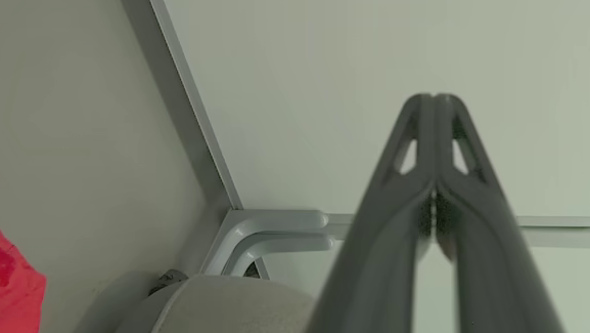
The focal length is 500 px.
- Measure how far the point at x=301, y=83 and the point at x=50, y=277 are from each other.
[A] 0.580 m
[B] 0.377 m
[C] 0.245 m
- [B] 0.377 m
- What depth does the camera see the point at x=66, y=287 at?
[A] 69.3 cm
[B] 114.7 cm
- [A] 69.3 cm
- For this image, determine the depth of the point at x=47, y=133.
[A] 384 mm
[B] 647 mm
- [B] 647 mm
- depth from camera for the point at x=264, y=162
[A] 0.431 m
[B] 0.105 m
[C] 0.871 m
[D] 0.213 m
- [C] 0.871 m
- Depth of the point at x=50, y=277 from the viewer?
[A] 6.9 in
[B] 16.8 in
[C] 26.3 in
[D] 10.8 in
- [C] 26.3 in
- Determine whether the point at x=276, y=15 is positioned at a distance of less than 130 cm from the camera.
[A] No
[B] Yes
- [B] Yes
